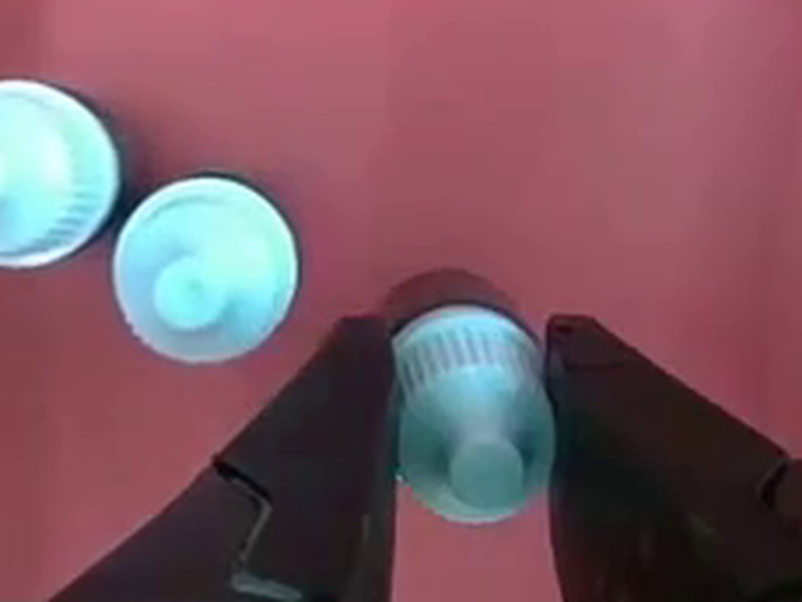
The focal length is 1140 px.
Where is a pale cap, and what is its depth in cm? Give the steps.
Pixel: (467, 404)
Endpoints: (470, 305), (477, 522)
Span in the image = √((477 − 470)² + (522 − 305)²) = 217 px
Physical span ≈ 1.9 cm
Distance = focal length × physical span ÷ span in the image = 1140 × 1.9 ÷ 217 = 10.0 cm
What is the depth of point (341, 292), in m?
0.145
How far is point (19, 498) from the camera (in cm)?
14.2
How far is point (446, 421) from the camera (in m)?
0.094
